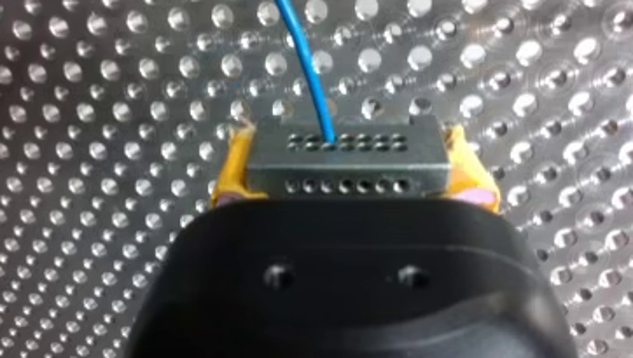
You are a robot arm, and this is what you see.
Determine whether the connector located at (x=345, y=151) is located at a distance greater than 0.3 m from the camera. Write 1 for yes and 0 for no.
0
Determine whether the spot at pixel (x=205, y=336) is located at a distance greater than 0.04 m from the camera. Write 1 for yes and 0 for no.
1
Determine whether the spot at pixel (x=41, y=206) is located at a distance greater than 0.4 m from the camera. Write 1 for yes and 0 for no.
0
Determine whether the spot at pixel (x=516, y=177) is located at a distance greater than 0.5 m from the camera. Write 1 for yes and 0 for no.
0
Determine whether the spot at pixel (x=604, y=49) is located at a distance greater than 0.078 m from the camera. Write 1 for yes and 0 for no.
1
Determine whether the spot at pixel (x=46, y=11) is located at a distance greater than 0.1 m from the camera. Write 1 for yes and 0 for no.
1
